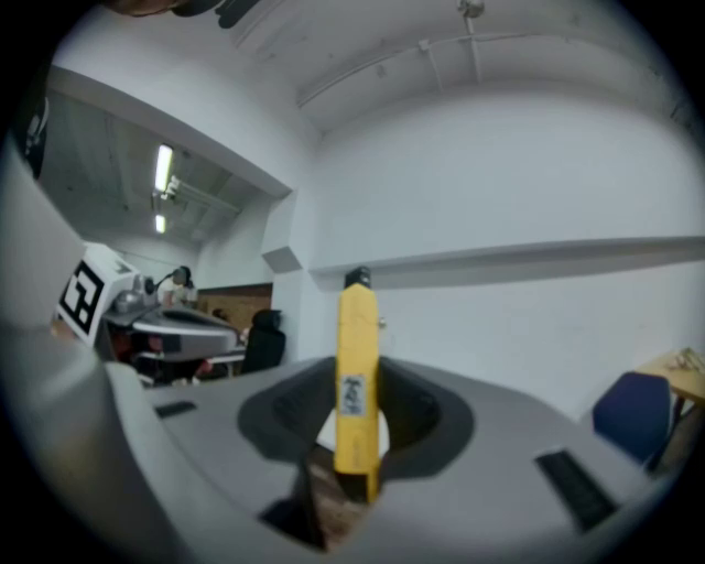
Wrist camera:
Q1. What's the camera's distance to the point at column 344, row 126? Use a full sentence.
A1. The scene depth at the point at column 344, row 126 is 1.423m.

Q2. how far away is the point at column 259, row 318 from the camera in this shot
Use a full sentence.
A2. The distance between the lens and the point at column 259, row 318 is 1.131m.

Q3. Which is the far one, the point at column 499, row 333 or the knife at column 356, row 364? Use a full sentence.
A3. Between the point at column 499, row 333 and the knife at column 356, row 364, the one lying at greater depth is the point at column 499, row 333.

